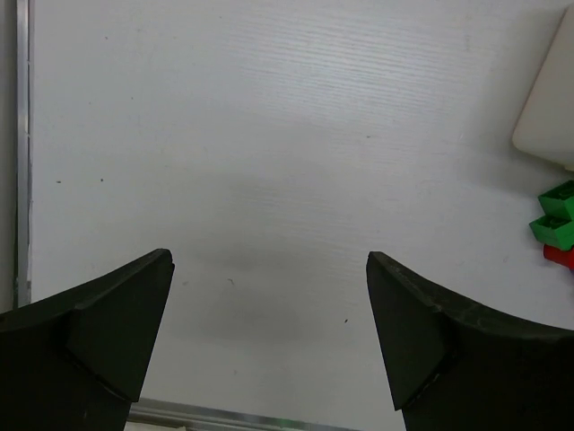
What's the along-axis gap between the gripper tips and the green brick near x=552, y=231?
96 millimeters.
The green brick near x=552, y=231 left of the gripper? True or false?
False.
